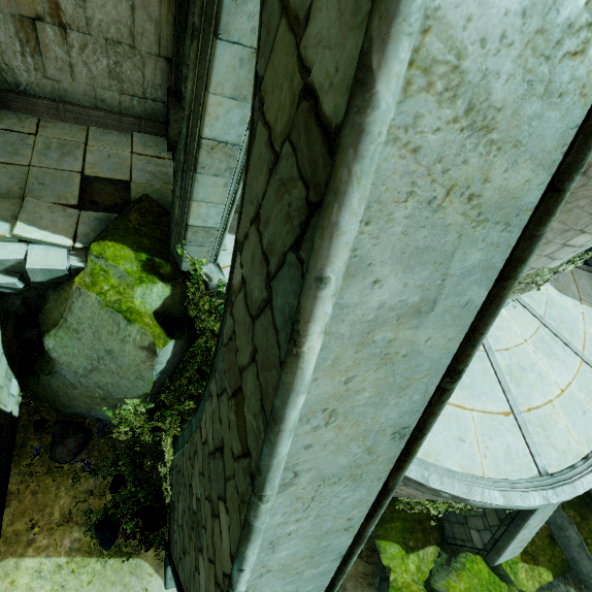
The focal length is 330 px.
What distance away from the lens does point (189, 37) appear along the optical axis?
3.39 m

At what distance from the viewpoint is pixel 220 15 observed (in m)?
2.82

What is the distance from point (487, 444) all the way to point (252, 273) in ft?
23.8

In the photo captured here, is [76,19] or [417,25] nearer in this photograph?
[417,25]

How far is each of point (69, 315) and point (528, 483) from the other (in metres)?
9.05

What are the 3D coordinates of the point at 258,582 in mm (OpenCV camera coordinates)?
(-208, 1566, 1753)

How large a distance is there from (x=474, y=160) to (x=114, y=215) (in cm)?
640

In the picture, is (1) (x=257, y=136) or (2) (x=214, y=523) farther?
(2) (x=214, y=523)

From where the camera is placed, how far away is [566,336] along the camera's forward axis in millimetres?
9527

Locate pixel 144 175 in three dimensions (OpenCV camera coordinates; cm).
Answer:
(-303, -239, 659)

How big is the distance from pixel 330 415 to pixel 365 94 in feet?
3.33

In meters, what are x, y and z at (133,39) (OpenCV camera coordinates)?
(-2.85, -4.47, 5.82)

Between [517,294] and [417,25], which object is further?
[517,294]

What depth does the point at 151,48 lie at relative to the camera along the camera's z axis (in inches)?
236

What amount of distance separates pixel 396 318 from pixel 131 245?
18.0ft

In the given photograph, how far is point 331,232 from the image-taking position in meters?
0.82

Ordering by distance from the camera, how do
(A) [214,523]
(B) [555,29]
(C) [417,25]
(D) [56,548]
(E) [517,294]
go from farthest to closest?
(E) [517,294], (D) [56,548], (A) [214,523], (B) [555,29], (C) [417,25]

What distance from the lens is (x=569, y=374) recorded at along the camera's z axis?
875 cm

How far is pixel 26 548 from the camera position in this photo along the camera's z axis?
587 centimetres

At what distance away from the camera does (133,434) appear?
722cm

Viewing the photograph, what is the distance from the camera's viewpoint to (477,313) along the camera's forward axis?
124 cm

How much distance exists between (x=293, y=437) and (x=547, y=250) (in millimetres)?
7593

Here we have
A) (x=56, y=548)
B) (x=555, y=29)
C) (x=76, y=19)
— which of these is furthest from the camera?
(x=56, y=548)
